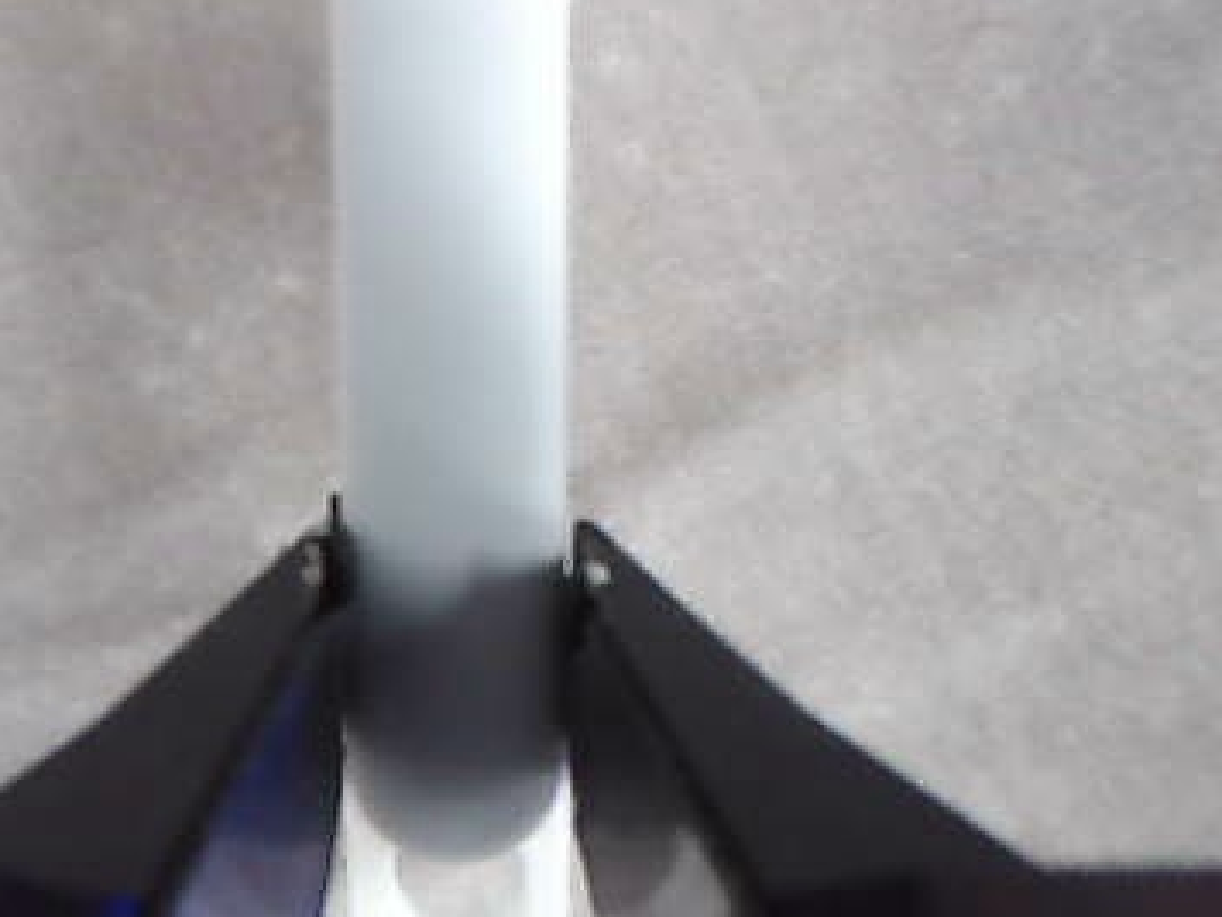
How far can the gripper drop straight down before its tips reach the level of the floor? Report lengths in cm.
18.5
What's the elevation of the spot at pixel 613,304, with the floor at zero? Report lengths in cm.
0.0
